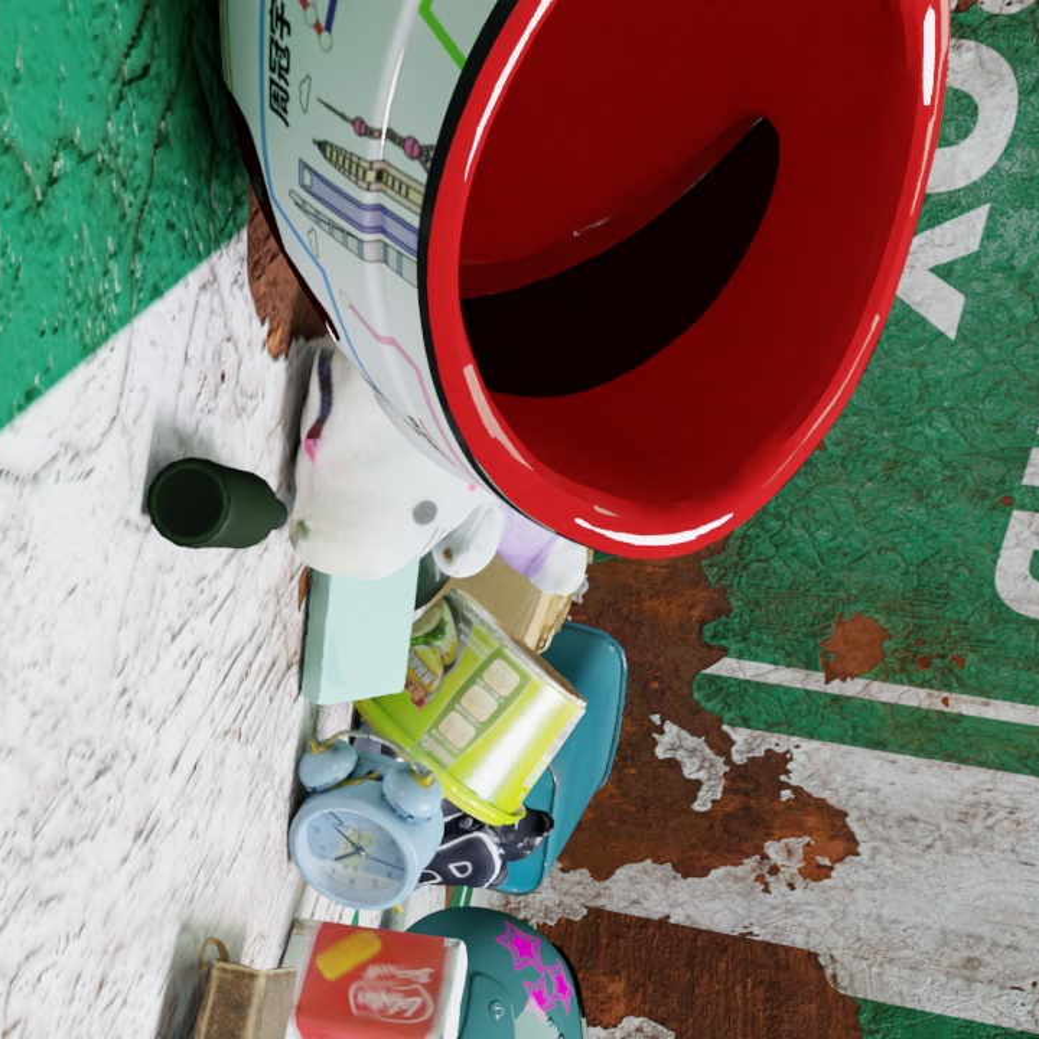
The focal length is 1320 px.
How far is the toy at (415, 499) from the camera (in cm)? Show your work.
Opposite edges: (310, 370), (581, 587)
Actual size ≈ 18.4 cm
Size in the image = sqrt((581 - 310)^2 + (587 - 370)^2) = 347 px
Distance = focal length * actual size / size in the image = 1320 * 18.4 / 347 = 70.0 cm
